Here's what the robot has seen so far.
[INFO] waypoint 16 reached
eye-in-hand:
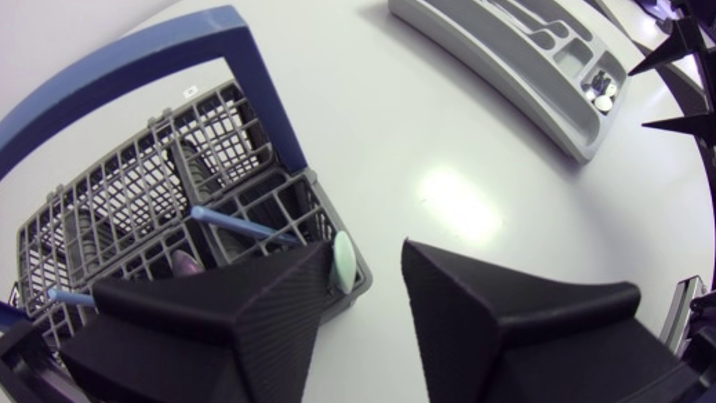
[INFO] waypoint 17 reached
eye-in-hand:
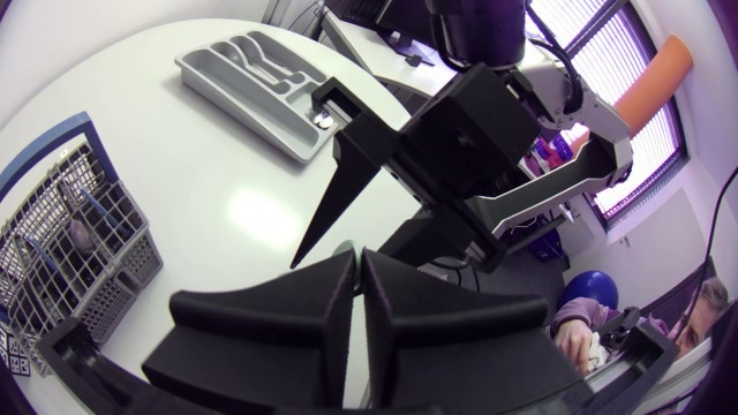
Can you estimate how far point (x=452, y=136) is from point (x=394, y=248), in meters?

The direct distance between point (x=394, y=248) and point (x=452, y=136) works out to 0.068 meters.

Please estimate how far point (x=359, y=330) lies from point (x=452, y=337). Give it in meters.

The distance of point (x=359, y=330) from point (x=452, y=337) is about 0.357 meters.

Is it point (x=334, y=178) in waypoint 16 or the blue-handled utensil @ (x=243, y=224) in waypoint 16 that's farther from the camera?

From the camera's viewpoint, the farther of point (x=334, y=178) in waypoint 16 and the blue-handled utensil @ (x=243, y=224) in waypoint 16 is point (x=334, y=178) in waypoint 16.

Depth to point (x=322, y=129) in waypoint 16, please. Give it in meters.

As far as I can tell, point (x=322, y=129) in waypoint 16 is 0.305 meters from the camera.

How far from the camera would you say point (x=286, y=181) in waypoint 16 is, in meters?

Point (x=286, y=181) in waypoint 16 sits 0.148 meters from the camera.

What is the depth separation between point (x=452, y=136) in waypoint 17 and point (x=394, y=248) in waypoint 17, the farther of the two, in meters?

The range offset of point (x=394, y=248) in waypoint 17 beyond point (x=452, y=136) in waypoint 17 is 0.025 meters.

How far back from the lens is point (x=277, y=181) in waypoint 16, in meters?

The distance from the camera to point (x=277, y=181) in waypoint 16 comes out to 0.149 meters.

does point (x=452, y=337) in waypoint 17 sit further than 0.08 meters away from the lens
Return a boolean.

false

